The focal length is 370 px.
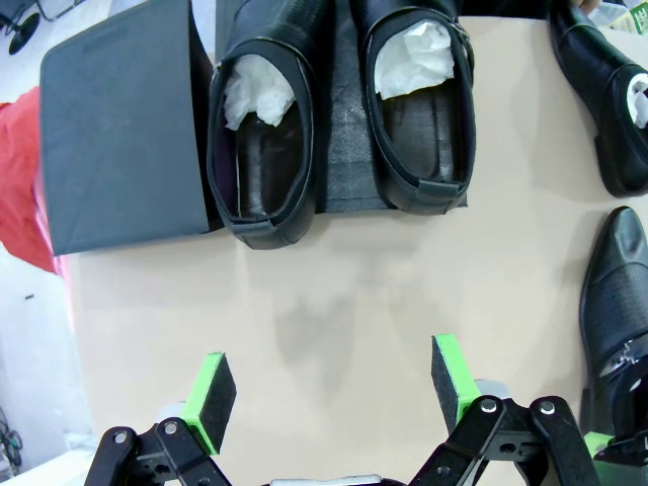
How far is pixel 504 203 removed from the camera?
0.35 meters

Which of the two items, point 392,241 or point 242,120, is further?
point 392,241

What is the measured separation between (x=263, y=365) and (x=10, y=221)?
79.9cm

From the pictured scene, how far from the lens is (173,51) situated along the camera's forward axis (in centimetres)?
29.2

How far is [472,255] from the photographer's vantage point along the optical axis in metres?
0.35

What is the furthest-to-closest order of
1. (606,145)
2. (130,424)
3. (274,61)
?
1. (130,424)
2. (606,145)
3. (274,61)

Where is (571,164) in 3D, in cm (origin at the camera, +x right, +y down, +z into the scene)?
(27.6, -9.5, 34.3)

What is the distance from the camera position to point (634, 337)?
0.26 metres

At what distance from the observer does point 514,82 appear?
35.8 cm

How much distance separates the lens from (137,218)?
32.4 cm

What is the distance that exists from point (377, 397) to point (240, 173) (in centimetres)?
25.1

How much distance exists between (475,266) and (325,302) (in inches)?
6.12

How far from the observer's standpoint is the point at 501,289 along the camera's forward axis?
0.34 m

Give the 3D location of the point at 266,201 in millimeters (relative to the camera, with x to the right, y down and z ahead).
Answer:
(-43, -33, 259)

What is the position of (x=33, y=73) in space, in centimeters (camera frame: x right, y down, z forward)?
(-190.8, -114.1, 163.0)

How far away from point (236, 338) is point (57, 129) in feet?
1.03

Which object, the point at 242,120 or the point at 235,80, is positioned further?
the point at 242,120

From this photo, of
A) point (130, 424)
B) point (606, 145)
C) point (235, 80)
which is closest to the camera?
point (235, 80)

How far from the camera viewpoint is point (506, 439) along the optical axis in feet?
0.29

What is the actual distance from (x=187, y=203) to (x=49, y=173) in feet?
0.64

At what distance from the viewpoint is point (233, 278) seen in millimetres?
377

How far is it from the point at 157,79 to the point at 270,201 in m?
0.18

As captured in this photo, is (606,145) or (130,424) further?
(130,424)
